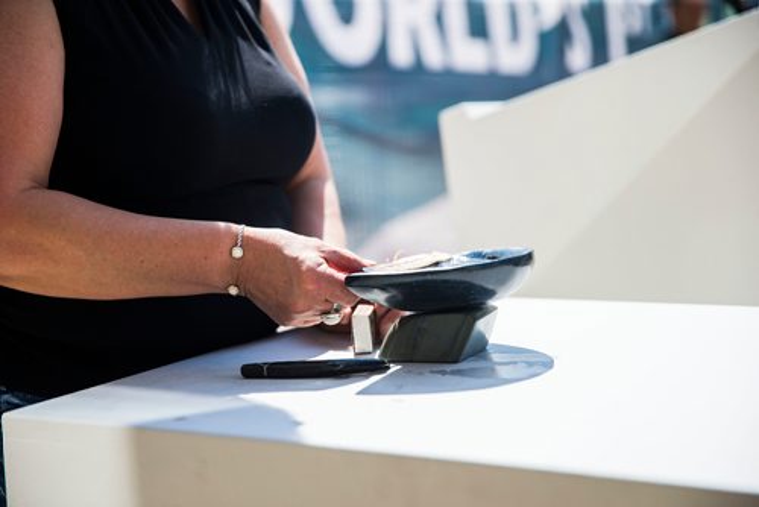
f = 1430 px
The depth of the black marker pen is 128 centimetres.
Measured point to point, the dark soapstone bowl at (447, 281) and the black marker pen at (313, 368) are 14 centimetres apart.
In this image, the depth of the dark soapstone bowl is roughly 128 centimetres.
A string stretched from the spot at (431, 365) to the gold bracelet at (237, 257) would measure 21 centimetres.
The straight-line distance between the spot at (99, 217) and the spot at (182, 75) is 19 centimetres.
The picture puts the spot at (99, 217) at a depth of 131 centimetres.
